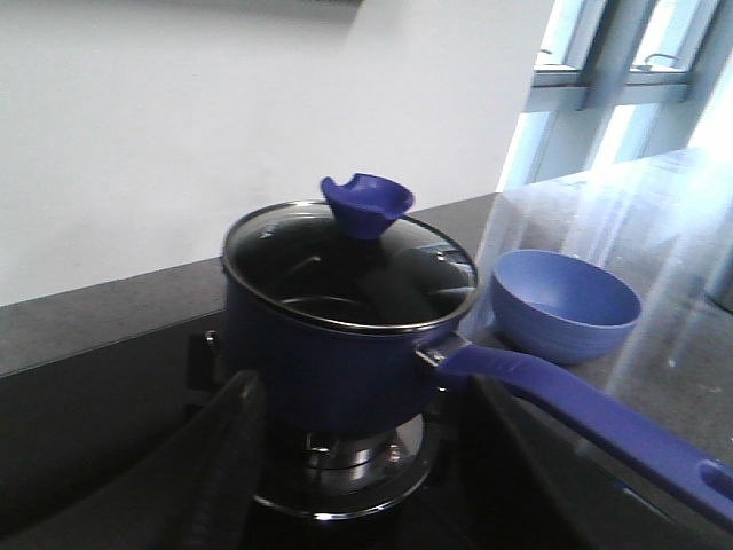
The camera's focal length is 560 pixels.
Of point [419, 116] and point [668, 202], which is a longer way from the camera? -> Point [668, 202] is farther.
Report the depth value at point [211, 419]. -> Roughly 8.9 centimeters.
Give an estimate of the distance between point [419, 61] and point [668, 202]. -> Roughly 65.7 centimeters in a straight line.
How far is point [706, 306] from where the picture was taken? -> I'd estimate 72.8 centimeters.
